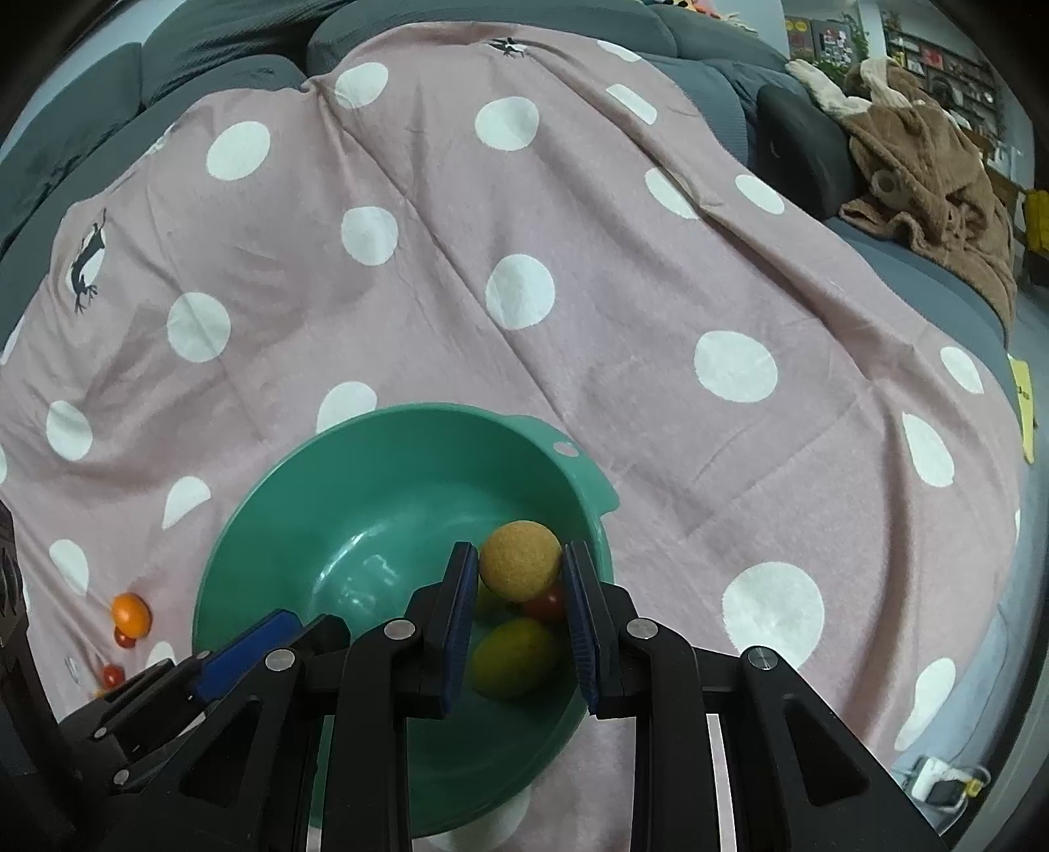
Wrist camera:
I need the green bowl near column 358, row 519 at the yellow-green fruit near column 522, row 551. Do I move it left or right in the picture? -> right
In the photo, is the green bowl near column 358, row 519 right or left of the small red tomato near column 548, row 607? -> left
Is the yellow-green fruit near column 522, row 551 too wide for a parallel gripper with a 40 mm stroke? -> no
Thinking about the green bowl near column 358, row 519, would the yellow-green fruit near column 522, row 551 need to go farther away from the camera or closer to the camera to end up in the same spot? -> farther
